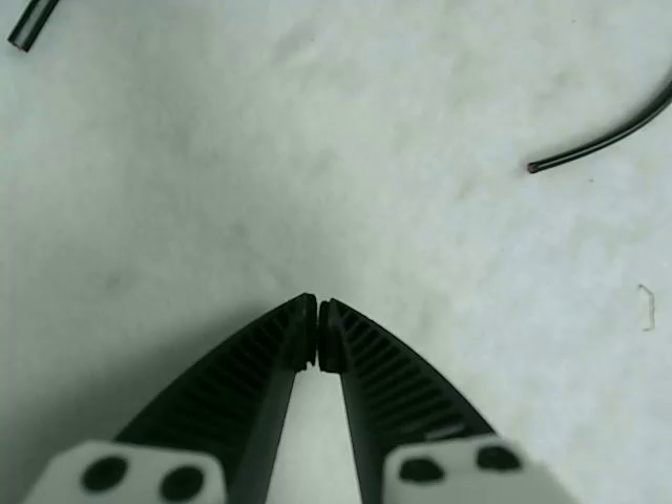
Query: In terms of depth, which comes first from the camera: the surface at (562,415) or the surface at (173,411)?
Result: The surface at (173,411).
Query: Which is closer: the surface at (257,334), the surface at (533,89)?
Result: I'd say the surface at (257,334).
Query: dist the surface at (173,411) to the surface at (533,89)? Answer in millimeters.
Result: It comes to 128 mm.
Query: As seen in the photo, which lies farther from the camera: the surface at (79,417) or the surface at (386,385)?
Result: The surface at (79,417) sits farther back.
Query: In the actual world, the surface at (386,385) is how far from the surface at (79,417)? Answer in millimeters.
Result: About 88 mm.
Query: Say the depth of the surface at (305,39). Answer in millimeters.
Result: Roughly 138 mm.
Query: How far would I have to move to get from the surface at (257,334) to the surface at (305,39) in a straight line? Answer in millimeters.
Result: About 86 mm, straight-line.
